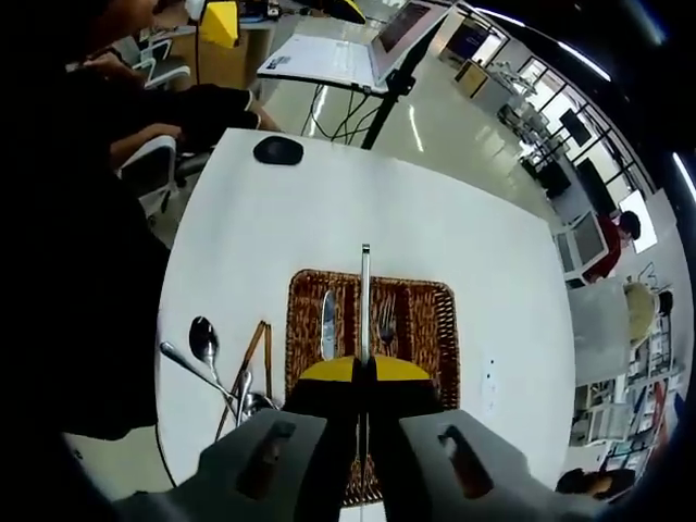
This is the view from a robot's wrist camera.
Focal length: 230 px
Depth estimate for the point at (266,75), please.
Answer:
It's 31.9 centimeters away.
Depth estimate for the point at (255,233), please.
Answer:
It's 34.0 centimeters away.
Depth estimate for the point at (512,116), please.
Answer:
It's 348.2 centimeters away.
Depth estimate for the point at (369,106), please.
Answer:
It's 208.0 centimeters away.
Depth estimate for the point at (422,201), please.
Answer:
It's 49.5 centimeters away.
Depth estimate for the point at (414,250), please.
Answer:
It's 43.1 centimeters away.
